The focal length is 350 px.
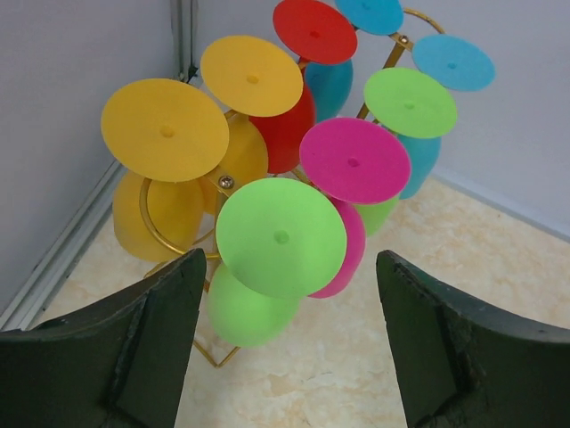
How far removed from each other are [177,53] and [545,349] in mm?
722

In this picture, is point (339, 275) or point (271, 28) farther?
point (271, 28)

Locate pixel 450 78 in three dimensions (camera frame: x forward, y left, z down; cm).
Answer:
(29.4, -13.7, -11.6)

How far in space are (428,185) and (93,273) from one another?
0.61 m

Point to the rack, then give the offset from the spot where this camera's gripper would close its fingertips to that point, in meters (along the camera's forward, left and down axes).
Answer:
(224, 183), offset (0.064, 0.041, -0.038)

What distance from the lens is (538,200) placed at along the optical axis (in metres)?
0.70

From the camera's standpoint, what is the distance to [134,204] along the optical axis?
11.04 inches

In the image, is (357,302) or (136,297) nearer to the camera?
(136,297)

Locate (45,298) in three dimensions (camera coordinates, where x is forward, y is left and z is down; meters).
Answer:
(0.461, 0.327, 0.112)

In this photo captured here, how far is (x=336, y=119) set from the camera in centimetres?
24.8

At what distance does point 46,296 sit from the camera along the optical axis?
1.514ft

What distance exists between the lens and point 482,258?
2.141ft

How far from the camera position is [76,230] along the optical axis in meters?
0.51

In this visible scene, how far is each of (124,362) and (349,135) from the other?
0.20 meters

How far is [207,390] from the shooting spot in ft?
1.50

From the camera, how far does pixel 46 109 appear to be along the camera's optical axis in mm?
392

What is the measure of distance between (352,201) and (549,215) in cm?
72.6

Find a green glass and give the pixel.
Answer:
[280,236]
